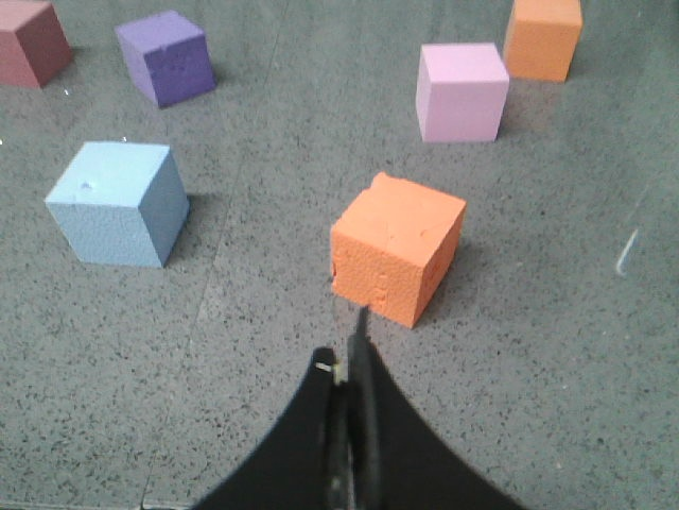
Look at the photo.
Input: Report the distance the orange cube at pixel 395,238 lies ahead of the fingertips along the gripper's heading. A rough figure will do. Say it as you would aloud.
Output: Eighteen centimetres
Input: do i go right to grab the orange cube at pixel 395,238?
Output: Yes
